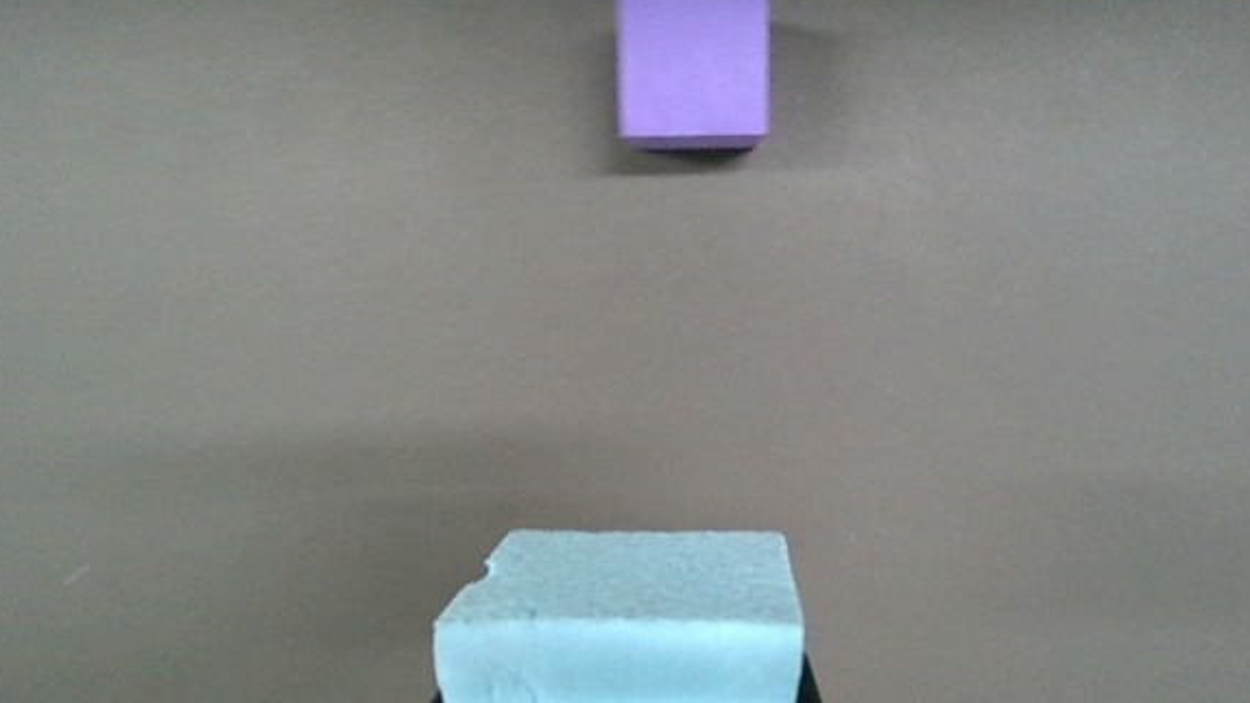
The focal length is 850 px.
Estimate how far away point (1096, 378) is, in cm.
43.1
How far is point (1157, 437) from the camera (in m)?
0.44
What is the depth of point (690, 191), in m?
0.42
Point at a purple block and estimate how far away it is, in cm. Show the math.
Location: (692, 40)
Edges: (618, 65), (768, 65)
Span in pixels = 768 − 618 = 150 px
True span ≈ 6.3 cm
Distance from the camera = focal length × true span ÷ span in pixels = 850 × 6.3 ÷ 150 = 35.7 cm
